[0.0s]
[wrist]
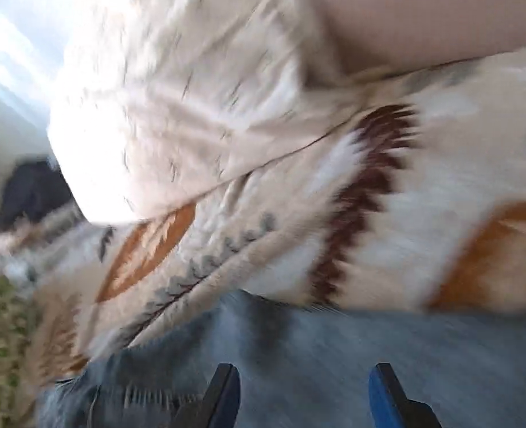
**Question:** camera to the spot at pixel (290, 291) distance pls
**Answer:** 23 cm, roughly.

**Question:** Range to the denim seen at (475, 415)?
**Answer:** It's roughly 11 cm from the lens.

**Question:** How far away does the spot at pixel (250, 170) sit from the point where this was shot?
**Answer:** Roughly 35 cm from the viewpoint.

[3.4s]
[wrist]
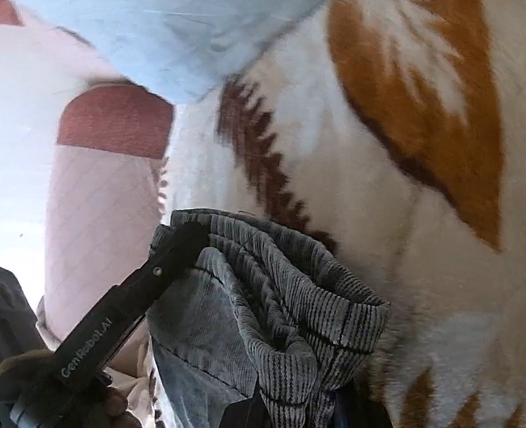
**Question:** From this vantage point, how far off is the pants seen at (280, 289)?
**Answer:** Its depth is about 13 cm.

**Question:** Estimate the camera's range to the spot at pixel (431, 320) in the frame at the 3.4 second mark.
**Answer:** Roughly 10 cm.

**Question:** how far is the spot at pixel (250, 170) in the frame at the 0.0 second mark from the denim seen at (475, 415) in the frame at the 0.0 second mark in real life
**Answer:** roughly 29 cm

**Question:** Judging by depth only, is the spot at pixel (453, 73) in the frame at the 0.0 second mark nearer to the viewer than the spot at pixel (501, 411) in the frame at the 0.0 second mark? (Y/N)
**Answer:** N.

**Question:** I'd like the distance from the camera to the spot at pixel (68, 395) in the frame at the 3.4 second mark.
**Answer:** About 12 cm.

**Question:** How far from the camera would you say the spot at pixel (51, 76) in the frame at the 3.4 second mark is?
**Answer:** It's 64 cm away.

